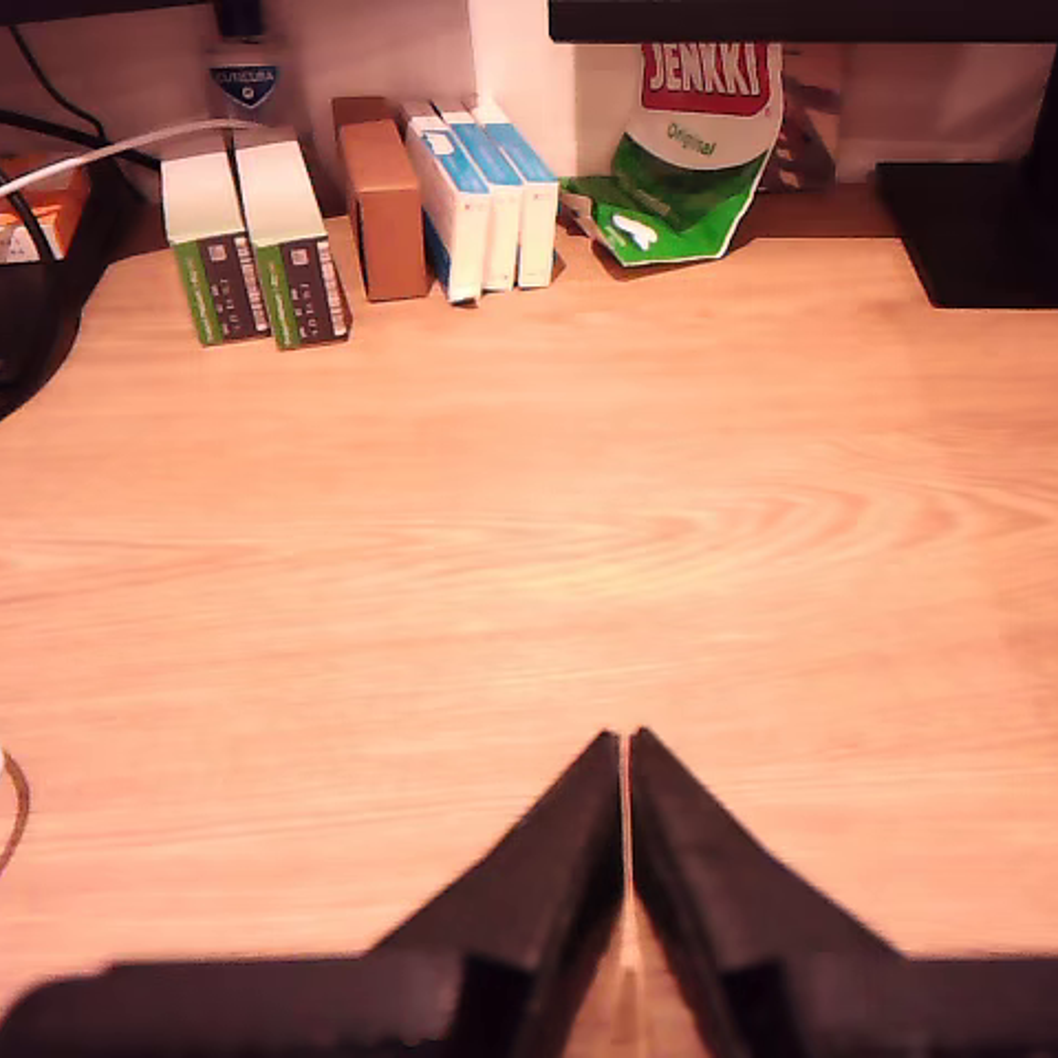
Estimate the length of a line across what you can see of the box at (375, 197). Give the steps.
Physical size ≈ 3.4 cm
Endpoints: (348, 202), (417, 192)
Size in the image = √((417 - 348)² + (202 - 192)²) = 70 px
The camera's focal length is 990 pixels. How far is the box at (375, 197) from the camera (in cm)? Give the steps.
Distance = focal length · physical size / size in the image = 990 · 3.4 / 70 = 48.1 cm
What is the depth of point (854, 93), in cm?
56.4
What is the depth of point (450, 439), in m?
0.396
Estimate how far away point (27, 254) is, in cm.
48.8
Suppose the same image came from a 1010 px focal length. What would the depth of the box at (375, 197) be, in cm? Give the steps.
Distance = focal length · physical size / size in the image = 1010 · 3.4 / 70 = 49.1 cm
